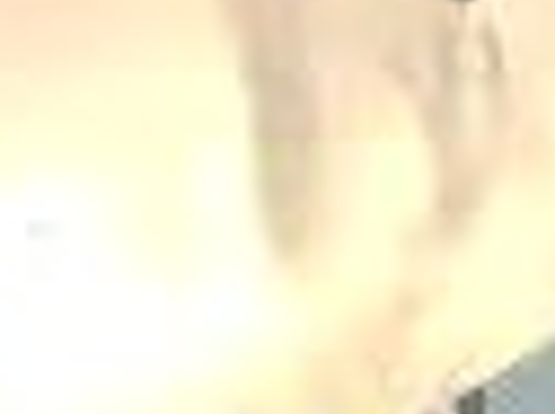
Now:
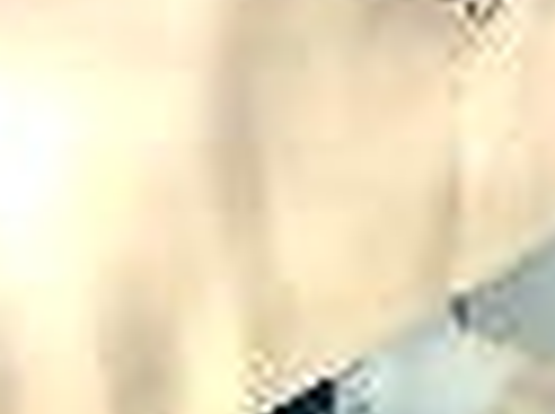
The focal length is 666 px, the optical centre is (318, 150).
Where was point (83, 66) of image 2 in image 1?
[75, 149]
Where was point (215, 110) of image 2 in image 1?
[202, 199]
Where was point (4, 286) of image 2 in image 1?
out of view
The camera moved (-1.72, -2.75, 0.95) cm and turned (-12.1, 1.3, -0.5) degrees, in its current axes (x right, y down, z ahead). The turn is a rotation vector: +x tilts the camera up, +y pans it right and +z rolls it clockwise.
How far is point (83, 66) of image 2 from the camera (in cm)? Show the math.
Match in image 1: (75, 149)
Lens distortion: too large to triangulate
Estimated depth ≈ 28.7 cm
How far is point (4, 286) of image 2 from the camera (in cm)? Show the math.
Match in image 1: out of view, so can't triangulate
Estimated depth ≈ 27.3 cm
